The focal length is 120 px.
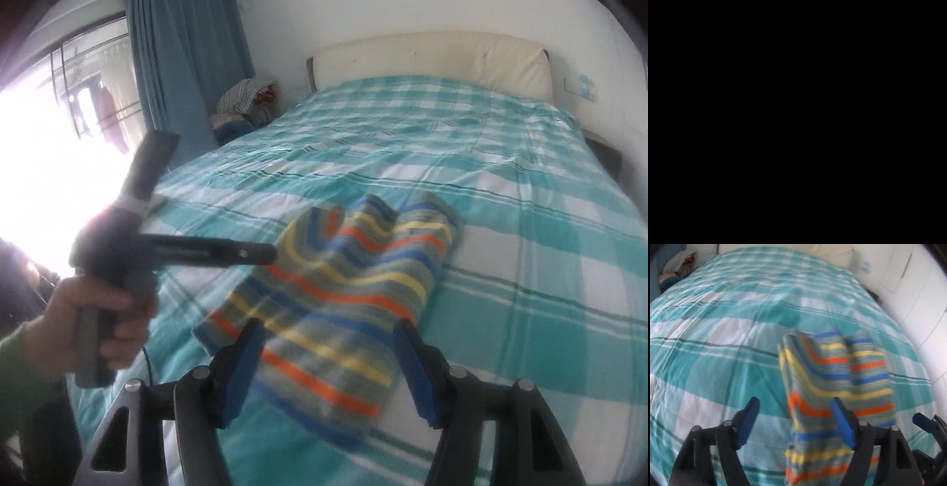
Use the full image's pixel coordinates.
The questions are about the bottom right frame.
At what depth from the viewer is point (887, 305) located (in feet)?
3.743

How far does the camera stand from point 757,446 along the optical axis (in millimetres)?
112

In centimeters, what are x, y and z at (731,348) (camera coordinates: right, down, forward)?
(-11.1, -2.7, 17.6)

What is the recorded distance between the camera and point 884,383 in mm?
159

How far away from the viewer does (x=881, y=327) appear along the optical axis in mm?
354

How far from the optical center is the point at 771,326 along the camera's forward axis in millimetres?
224

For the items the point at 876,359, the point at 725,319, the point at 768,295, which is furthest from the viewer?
the point at 768,295

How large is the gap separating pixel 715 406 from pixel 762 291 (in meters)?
0.371

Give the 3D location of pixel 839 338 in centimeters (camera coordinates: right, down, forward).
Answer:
(7.3, -4.8, 20.4)

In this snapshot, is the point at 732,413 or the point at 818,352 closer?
the point at 732,413

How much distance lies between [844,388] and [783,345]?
115 millimetres

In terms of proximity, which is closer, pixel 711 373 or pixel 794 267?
pixel 711 373

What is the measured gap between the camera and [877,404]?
14.4 centimetres

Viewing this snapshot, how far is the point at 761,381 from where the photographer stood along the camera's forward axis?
0.161 metres

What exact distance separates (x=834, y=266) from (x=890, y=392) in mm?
1349

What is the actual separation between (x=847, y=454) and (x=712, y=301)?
1.534 feet

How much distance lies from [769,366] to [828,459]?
0.494 feet

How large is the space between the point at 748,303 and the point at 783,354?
203 millimetres

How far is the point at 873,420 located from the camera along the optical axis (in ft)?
0.435

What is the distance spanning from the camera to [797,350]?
0.180 m

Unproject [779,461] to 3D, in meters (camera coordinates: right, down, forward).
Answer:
(-0.022, 0.113, 0.106)

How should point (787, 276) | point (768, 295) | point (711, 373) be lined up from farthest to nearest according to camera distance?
point (787, 276), point (768, 295), point (711, 373)

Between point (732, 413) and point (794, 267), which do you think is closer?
point (732, 413)
